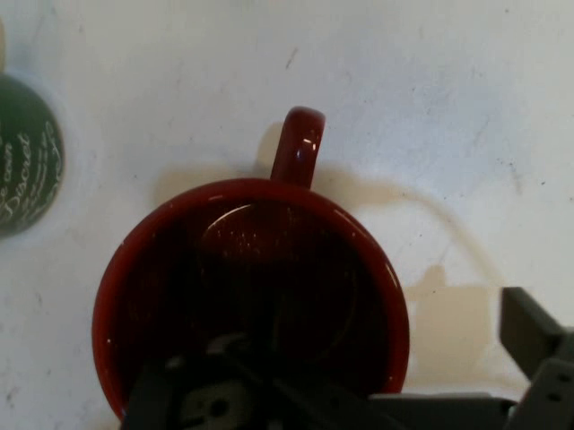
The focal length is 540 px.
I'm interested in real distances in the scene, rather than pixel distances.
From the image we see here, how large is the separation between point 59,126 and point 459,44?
184 millimetres

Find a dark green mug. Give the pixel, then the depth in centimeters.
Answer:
(22, 165), 20.9 centimeters

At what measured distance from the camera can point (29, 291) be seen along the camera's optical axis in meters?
0.26

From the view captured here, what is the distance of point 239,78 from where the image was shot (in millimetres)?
247

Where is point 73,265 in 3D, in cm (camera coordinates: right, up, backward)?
(-10.0, -2.4, -25.4)

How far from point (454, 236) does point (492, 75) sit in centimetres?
7.3

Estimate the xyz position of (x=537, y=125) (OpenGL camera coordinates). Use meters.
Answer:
(0.111, 0.039, -0.243)

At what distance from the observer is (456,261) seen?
24.7cm

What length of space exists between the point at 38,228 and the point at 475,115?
8.11 inches

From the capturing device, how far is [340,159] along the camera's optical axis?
0.810 feet

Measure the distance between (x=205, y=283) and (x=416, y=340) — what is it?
4.06 inches

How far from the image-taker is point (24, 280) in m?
0.26

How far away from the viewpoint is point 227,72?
0.810 ft

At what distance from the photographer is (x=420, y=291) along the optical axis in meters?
0.25

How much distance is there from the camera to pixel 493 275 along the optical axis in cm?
24.7
